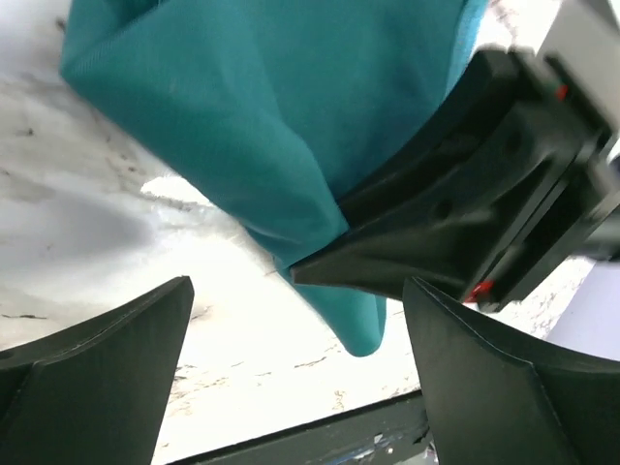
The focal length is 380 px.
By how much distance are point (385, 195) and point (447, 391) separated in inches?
3.50

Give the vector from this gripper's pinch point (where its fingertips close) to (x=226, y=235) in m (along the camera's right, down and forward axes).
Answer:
(-0.035, -0.019, 0.034)

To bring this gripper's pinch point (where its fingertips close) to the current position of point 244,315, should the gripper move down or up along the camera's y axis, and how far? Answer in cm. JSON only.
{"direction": "down", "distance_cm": 2.6}

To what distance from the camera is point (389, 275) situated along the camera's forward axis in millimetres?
177

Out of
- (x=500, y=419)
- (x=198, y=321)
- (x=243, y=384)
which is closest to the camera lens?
(x=500, y=419)

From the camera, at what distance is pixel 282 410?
0.288 metres

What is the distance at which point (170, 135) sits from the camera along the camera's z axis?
124 mm

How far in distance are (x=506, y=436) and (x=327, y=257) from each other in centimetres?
11.0

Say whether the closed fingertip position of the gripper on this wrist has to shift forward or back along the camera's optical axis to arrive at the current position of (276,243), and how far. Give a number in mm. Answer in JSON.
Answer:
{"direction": "forward", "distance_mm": 23}

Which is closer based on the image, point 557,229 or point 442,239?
point 557,229

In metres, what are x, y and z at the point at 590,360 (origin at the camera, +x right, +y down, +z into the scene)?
(0.050, 0.022, 0.068)

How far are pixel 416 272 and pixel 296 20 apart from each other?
0.119 m

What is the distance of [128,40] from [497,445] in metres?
0.137

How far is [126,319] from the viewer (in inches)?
3.87

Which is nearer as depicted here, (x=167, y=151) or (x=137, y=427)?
(x=137, y=427)

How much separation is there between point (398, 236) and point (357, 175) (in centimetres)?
5.8

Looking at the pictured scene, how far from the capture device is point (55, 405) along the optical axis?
0.070 m

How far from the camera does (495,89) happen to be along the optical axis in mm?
130

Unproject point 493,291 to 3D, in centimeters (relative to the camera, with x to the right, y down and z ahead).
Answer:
(8.0, 2.4, 16.6)

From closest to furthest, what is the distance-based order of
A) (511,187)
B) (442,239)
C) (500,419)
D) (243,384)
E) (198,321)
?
(500,419)
(511,187)
(442,239)
(198,321)
(243,384)

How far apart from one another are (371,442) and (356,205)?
357mm

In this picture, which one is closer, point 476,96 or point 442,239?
point 476,96

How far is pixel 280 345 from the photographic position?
0.815 ft

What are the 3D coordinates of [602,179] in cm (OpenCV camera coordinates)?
(8.5, -1.7, 11.0)

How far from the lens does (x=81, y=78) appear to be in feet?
0.359

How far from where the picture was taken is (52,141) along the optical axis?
12.5 cm

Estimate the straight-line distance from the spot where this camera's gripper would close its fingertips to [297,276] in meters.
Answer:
0.036
